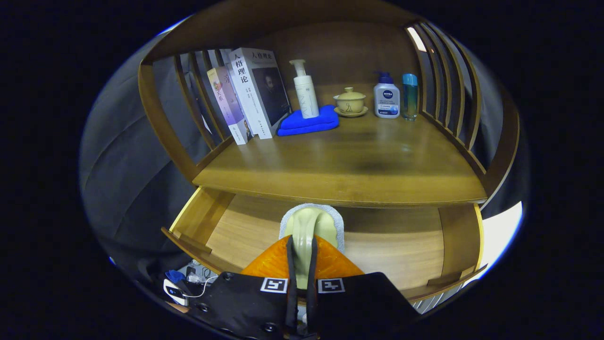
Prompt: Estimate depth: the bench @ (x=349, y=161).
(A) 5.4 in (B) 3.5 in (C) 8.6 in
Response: C

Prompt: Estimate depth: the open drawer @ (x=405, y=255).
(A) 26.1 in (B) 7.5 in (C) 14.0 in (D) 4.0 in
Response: B

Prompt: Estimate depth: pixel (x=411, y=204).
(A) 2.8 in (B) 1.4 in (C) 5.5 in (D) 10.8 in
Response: C

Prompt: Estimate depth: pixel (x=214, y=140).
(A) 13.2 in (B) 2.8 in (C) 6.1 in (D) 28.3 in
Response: A

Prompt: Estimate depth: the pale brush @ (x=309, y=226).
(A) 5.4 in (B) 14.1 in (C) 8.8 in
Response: A

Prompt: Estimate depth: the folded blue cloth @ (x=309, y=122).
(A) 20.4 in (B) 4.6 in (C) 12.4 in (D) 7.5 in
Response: C

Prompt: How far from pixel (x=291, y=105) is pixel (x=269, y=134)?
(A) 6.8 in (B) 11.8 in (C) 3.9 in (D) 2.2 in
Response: A

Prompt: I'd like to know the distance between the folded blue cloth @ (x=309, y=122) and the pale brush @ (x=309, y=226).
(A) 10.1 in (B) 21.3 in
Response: A

